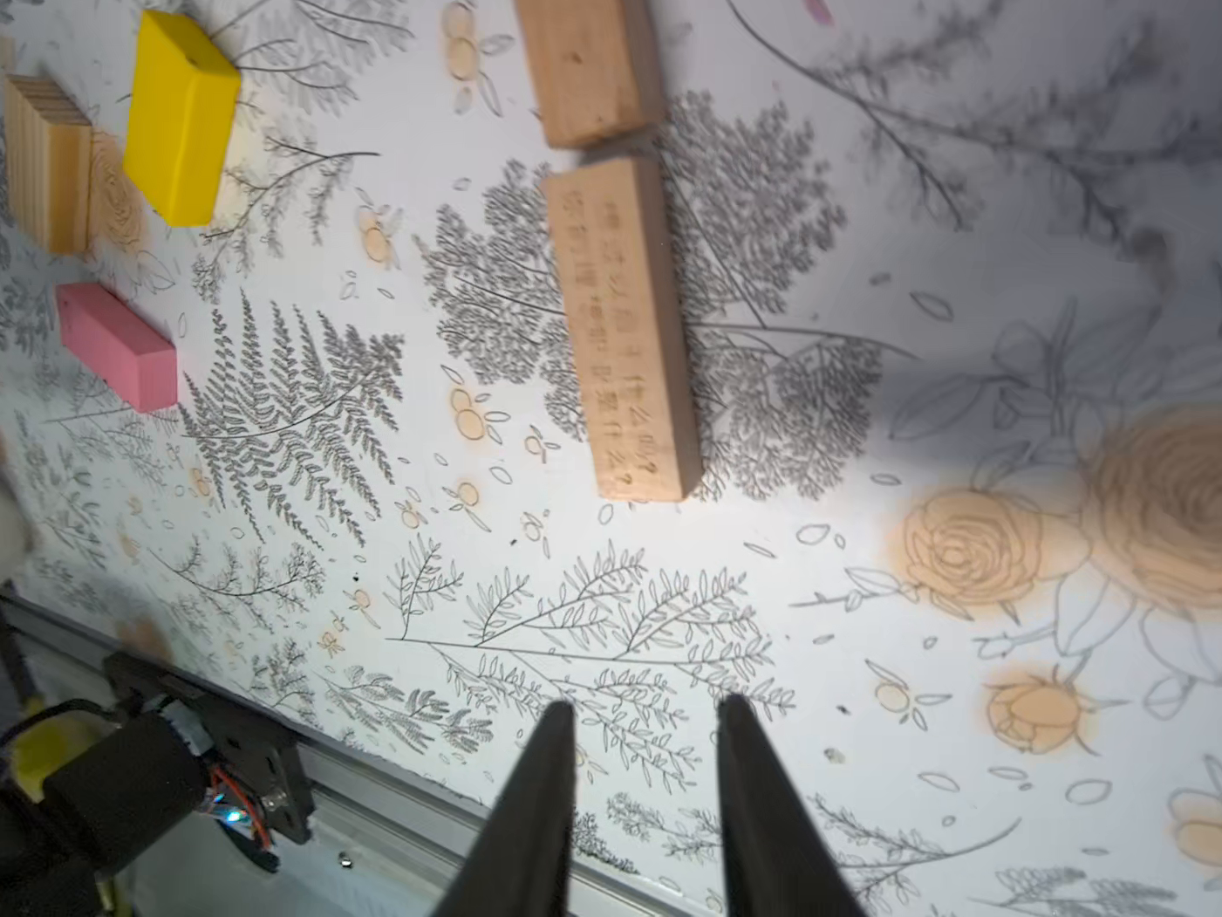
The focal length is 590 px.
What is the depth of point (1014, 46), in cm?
10.2
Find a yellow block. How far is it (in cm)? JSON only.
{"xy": [187, 82], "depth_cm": 18.2}
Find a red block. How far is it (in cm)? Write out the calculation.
Location: (111, 340)
Edges: (93, 371), (139, 319)
Span in the image = √((139 - 93)² + (371 - 319)²) = 69 px
Actual span ≈ 3.1 cm
Distance = focal length · actual span / span in the image = 590 · 3.1 / 69 = 26.5 cm
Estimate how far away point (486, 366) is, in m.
0.177
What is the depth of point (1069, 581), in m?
0.122
